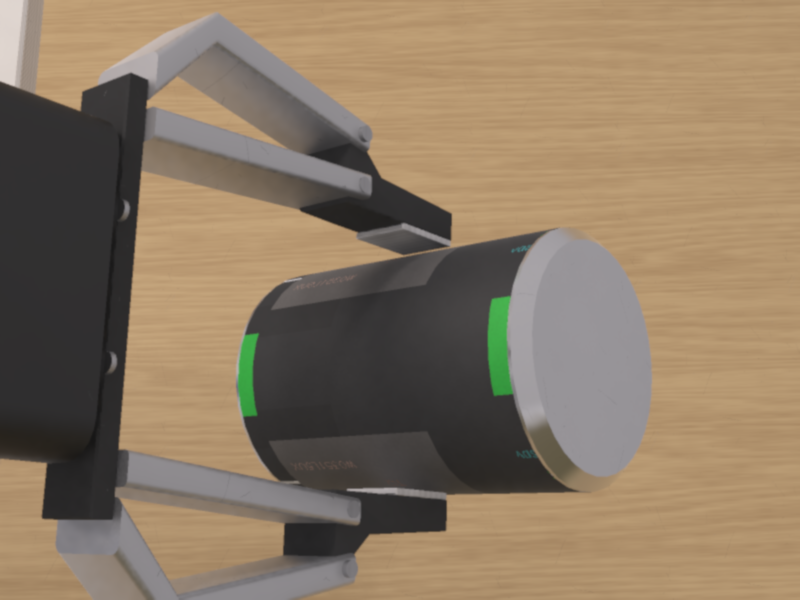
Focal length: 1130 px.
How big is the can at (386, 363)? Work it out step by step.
True size: about 12.6 cm
Opposite edges: (236, 366), (650, 358)
Size in the image = sqrt((650 - 236)^2 + (366 - 358)^2) = 414 px
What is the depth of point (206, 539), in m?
1.328
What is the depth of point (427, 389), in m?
0.305
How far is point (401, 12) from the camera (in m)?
1.588
